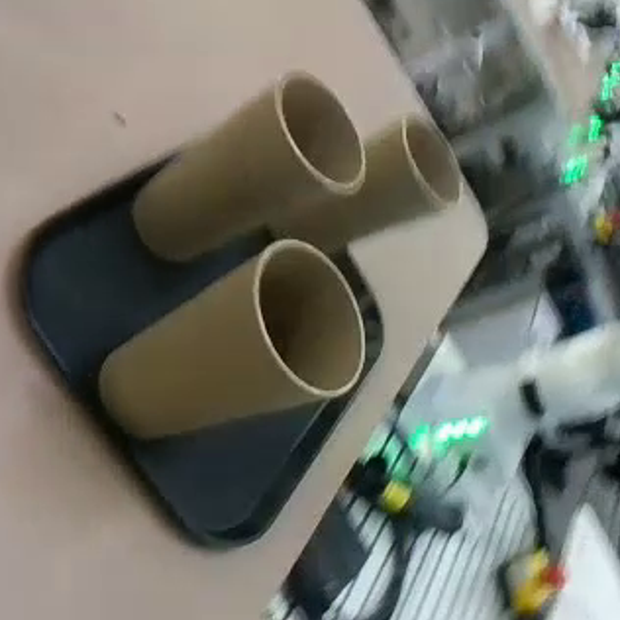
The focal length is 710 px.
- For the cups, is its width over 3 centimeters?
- Yep
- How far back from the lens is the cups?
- That's 34.5 centimeters.
